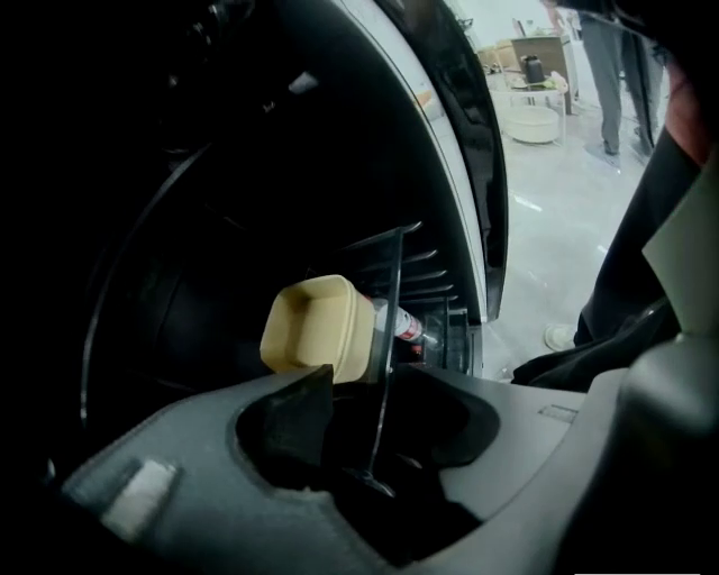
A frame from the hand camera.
Q1. Ranking the surface at column 463, row 139 and the red-and-white bottle at column 412, row 328 by distance from the camera, which comes out farther?
A1. The red-and-white bottle at column 412, row 328.

Q2. Can you tell how much farther the camera is from the surface at column 439, row 249 than from the surface at column 356, row 347 (centimeters)?
A2. 8.9 centimetres.

Q3. Give me the depth of the surface at column 452, row 256. In centimeters, please.
A3. 26.3 centimetres.

Q4. From where the camera stands, is the surface at column 434, row 165 or the surface at column 478, row 340 closer?
A4. The surface at column 434, row 165.

Q5. what is distance of the surface at column 458, row 309 to the camera
In centimeters, please.
A5. 48.8 centimetres.

Q6. How far is the surface at column 439, row 249 located from the red-and-white bottle at column 412, row 328 (centimeters)?
A6. 19.8 centimetres.

Q7. What's the 3D distance the surface at column 434, row 165 to the surface at column 458, row 309 (centimeters)?
A7. 46.6 centimetres.

